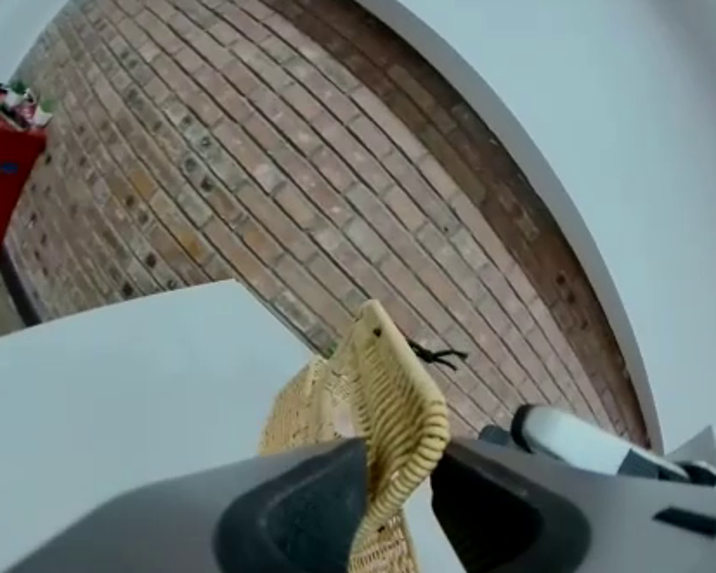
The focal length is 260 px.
I need the actual distance from pixel (252,108) to pixel (234,449), not the on-screen one.
~68.3 cm
Work out how far pixel (290,218) is from the camera's viewpoint.
~58.2 cm
Estimate depth: pixel (234,449).
~23.6 cm
How much farther into the scene does pixel (616,177) lie than pixel (415,476)?
~36.7 cm
